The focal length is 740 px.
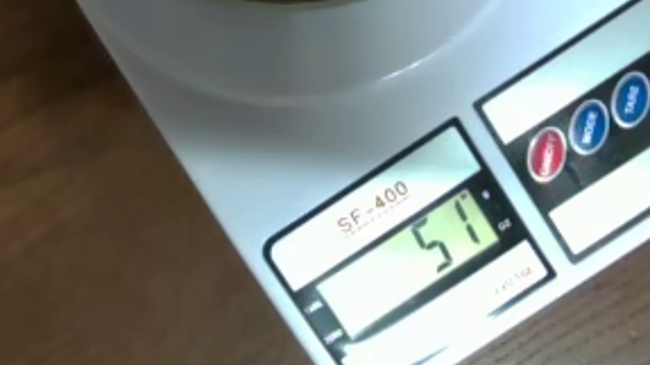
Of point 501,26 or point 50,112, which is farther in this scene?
point 50,112

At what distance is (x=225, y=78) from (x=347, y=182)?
53 millimetres

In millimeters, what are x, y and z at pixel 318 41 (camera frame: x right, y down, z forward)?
(-2, -33, 170)

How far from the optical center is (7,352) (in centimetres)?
23.6

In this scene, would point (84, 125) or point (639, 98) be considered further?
point (84, 125)

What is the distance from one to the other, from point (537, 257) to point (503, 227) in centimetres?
1.3

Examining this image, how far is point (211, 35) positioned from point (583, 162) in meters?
0.113

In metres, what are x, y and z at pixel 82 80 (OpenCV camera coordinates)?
(-0.078, -0.033, 0.234)

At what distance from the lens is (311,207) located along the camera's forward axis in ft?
0.690

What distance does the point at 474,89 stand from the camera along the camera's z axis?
0.209m

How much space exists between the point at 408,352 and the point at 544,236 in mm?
52

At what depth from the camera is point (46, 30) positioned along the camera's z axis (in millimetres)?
234

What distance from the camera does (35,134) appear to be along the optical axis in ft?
0.770

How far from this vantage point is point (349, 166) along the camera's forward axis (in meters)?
0.209

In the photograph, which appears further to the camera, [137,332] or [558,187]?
[137,332]

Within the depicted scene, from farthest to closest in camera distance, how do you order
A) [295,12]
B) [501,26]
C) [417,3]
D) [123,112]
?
[123,112] → [501,26] → [417,3] → [295,12]

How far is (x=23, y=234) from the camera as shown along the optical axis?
23.5 cm

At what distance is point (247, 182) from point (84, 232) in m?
0.063

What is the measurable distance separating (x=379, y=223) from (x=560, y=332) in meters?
0.070

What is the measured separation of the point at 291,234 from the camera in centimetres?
21.1

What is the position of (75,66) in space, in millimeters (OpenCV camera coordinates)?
(-81, -37, 234)

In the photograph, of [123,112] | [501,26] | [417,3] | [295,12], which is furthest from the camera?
[123,112]

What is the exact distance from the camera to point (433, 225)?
213mm
